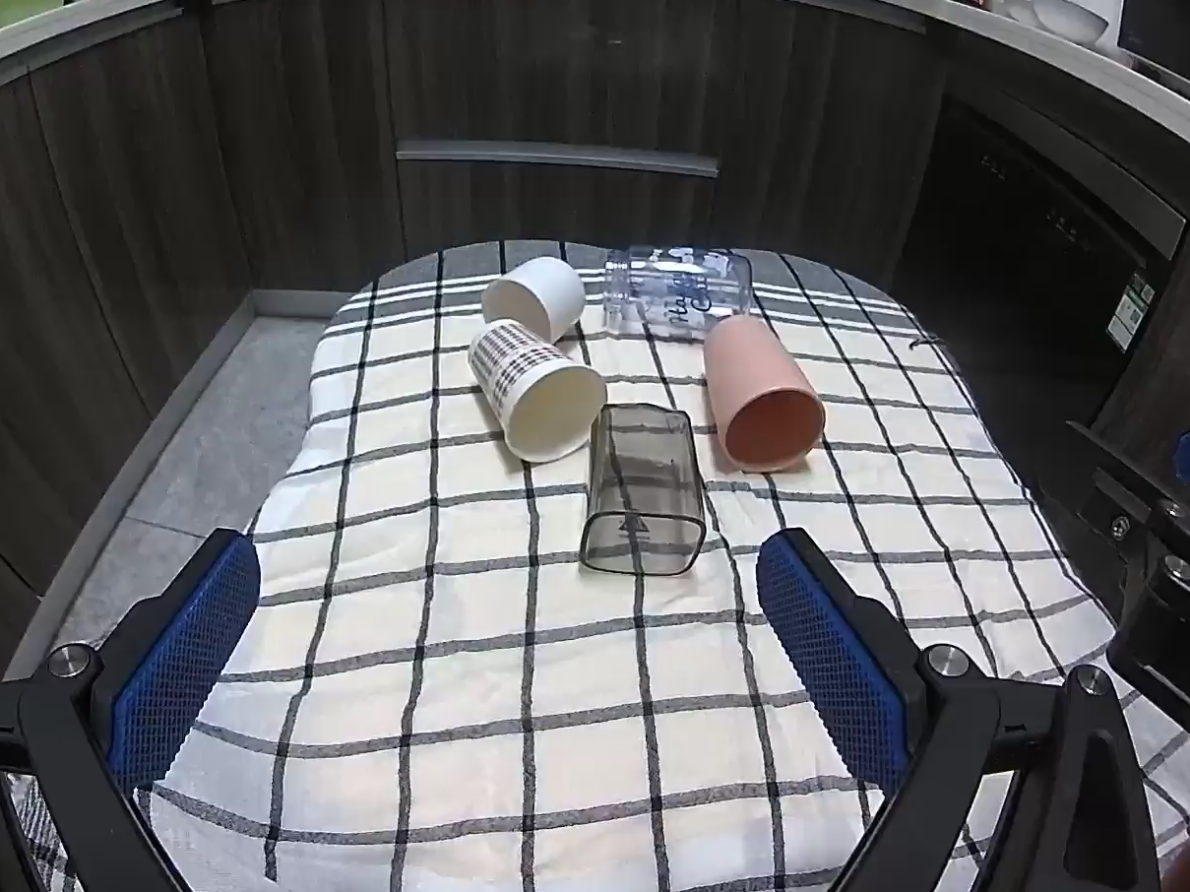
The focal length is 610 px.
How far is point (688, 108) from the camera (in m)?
0.953
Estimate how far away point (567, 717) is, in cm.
26.7
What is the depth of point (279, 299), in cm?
133.6
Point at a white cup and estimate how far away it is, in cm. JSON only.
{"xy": [544, 398], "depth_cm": 37.7}
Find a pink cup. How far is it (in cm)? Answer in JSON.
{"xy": [769, 429], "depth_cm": 40.0}
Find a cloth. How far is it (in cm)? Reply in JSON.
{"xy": [457, 749], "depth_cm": 25.2}
